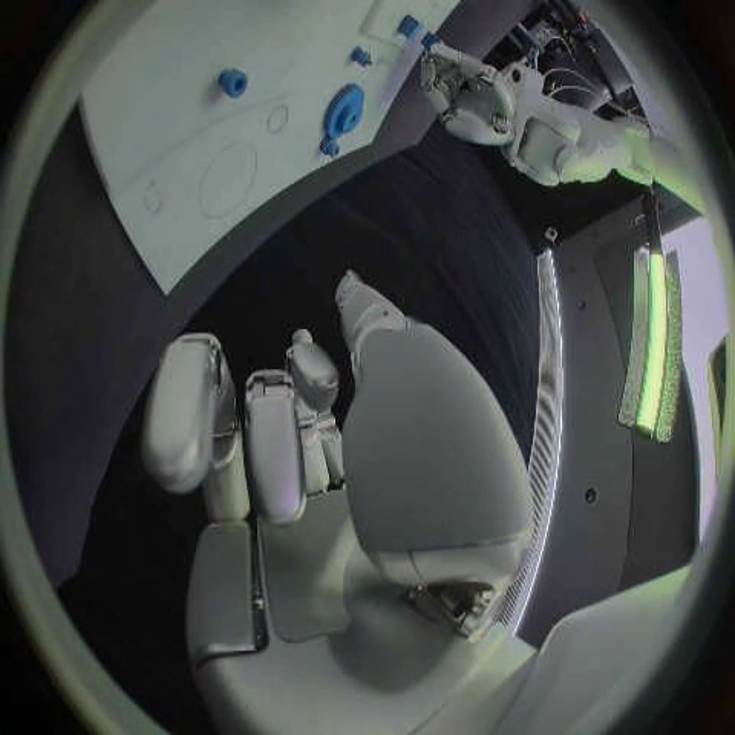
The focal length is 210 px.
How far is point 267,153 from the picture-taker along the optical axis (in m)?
0.14

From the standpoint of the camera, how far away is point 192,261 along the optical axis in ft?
0.50

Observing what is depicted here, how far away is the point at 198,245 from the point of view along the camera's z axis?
147mm

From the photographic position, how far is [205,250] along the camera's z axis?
6.32 inches

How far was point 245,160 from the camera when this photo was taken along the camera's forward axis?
0.13 metres

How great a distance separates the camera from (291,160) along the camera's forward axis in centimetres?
18.2

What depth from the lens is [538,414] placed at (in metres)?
1.52

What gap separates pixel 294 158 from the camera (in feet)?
0.60

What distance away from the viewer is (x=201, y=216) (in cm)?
12.8
